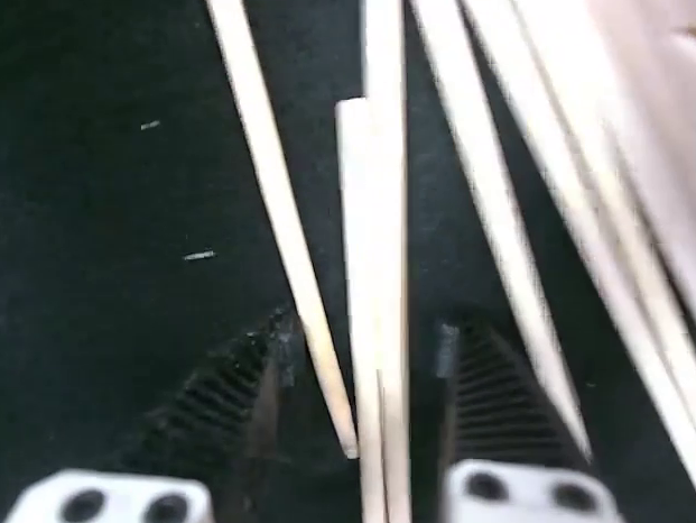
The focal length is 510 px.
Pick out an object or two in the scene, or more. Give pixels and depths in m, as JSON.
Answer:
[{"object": "desk", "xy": [102, 217], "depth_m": 0.109}]

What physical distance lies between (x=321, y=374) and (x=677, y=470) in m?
0.100

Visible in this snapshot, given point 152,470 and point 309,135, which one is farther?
point 309,135

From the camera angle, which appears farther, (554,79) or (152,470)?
(554,79)

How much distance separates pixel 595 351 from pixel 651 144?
4.9 centimetres

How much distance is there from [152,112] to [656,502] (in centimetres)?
16.1

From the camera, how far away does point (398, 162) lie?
10.7 centimetres

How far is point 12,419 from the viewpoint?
123mm

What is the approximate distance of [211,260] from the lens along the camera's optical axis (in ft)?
0.370

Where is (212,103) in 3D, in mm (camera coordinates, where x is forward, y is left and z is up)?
(103, 27, 32)

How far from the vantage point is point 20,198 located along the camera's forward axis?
10.7 centimetres

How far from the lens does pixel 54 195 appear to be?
107mm

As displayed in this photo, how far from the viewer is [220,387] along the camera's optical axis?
101 mm

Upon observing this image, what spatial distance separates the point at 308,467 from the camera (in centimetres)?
13.2

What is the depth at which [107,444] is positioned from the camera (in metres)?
0.126

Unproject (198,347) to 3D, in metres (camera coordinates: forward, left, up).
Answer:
(0.119, 0.035, -0.020)

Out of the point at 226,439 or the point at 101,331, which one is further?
the point at 101,331

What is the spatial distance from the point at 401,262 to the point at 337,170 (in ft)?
0.082
